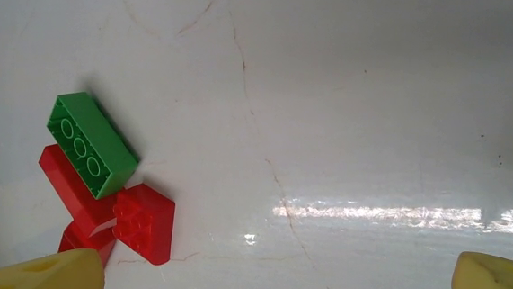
- Distance between end-effector fingertips and the green brick at <104, 163>, in centimeters? Return JSON.
- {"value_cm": 15.7}
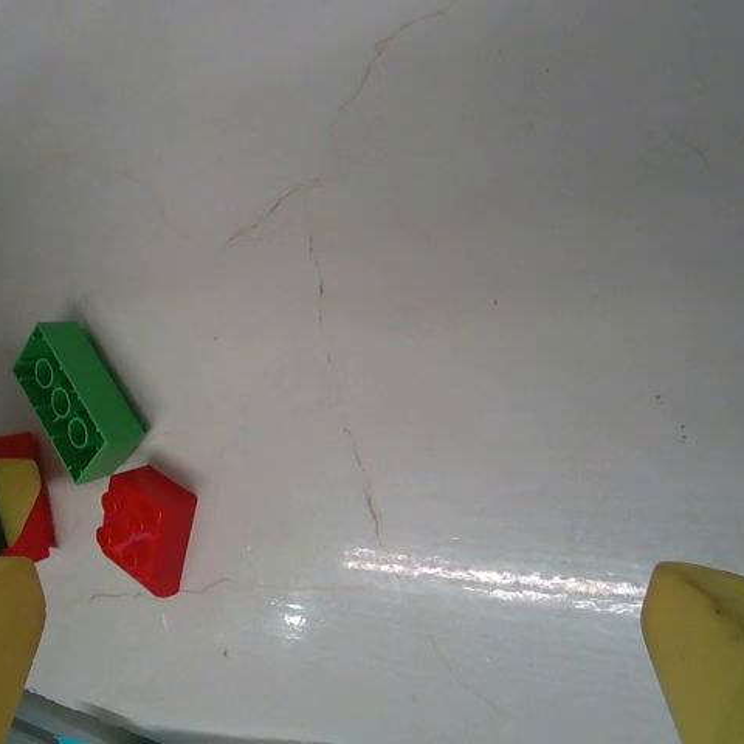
- Distance between end-effector fingertips and the green lego at <84, 411>, in centimeters? Return JSON.
- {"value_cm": 19.2}
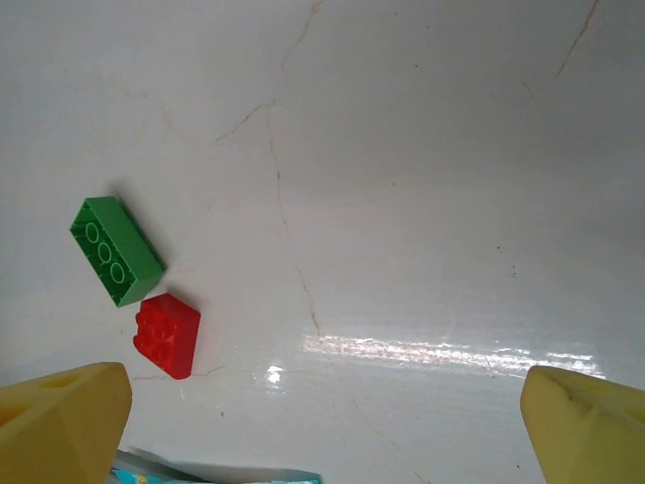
- Distance between end-effector fingertips and the green brick at <122, 257>, in centimeters? Return JSON.
- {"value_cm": 18.3}
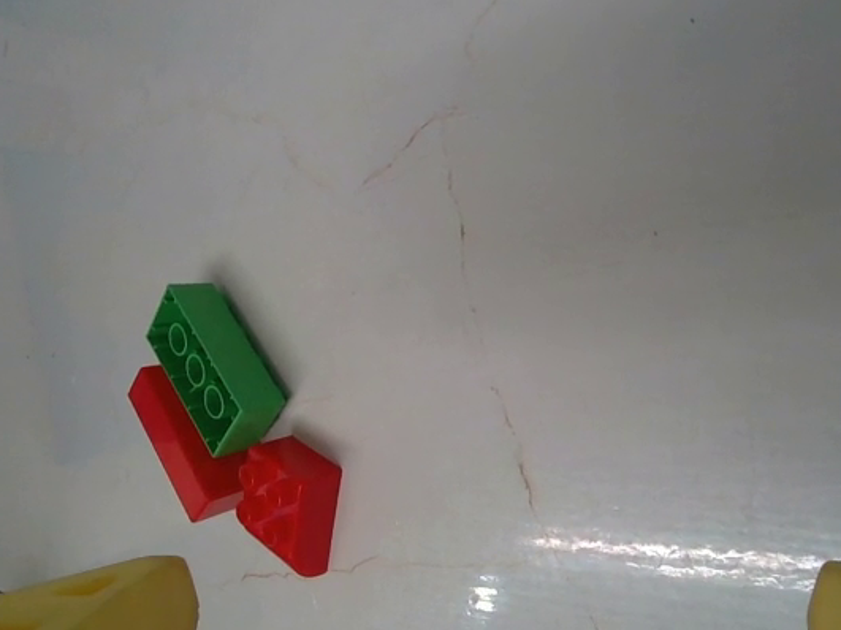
- Distance between end-effector fingertips and the green brick at <228, 390>, in centimeters? Return JSON.
- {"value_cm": 16.7}
